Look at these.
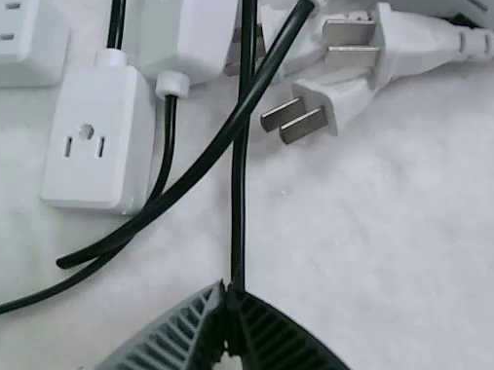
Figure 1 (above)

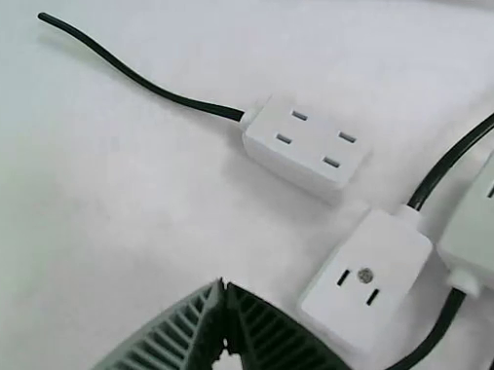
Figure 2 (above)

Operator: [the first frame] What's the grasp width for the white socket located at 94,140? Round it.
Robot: 3 centimetres
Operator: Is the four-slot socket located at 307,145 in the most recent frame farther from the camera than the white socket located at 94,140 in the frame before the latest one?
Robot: Yes
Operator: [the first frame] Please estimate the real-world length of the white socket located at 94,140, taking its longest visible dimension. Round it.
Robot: 5 centimetres
